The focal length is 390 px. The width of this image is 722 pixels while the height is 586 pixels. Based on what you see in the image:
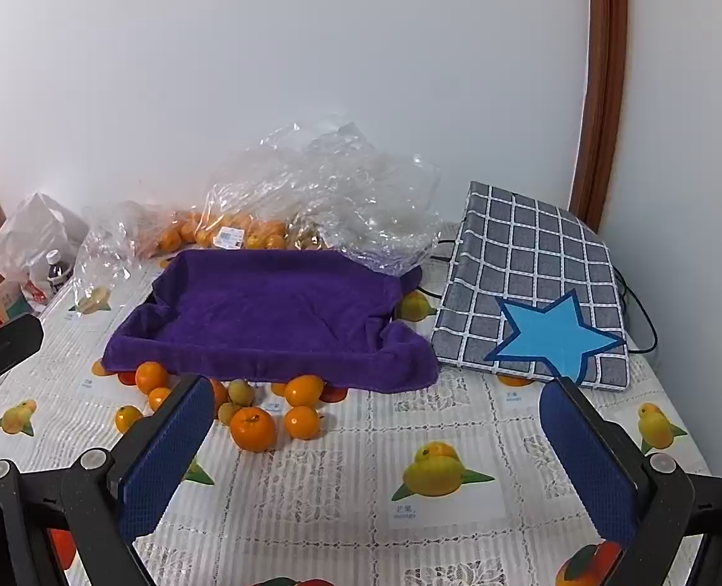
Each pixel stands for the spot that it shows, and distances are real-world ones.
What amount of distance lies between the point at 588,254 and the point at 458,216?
0.282 meters

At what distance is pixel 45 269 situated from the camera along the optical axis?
1.959 feet

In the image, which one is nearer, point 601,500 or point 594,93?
point 601,500

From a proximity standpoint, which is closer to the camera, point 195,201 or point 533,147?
point 533,147

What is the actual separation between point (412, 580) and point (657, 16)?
0.770 metres

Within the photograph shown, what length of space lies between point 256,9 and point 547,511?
2.542ft

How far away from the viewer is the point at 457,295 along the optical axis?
0.477 metres

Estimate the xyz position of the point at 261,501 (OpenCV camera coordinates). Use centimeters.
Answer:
(-8.7, 18.1, 29.2)

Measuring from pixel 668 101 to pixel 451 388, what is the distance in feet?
1.714

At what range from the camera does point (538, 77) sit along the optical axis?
55.6 centimetres

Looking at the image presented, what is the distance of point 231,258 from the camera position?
1.842ft

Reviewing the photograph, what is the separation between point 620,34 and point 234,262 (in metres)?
0.750

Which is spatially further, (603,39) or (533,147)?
(533,147)

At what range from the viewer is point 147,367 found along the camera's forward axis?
38.0 centimetres

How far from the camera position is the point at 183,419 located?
0.091m

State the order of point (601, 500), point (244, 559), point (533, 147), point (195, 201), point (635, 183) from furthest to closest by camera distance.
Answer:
1. point (195, 201)
2. point (533, 147)
3. point (635, 183)
4. point (244, 559)
5. point (601, 500)

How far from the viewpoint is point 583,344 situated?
0.393 meters

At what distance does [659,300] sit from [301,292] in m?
0.544

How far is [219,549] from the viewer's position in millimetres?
252

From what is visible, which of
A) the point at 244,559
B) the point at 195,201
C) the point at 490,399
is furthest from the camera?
the point at 195,201

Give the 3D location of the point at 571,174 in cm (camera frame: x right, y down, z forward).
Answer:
(41.6, -22.9, 66.0)

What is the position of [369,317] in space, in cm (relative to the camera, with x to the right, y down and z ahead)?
(1.1, 2.9, 46.6)

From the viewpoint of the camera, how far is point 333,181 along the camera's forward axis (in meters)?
0.589
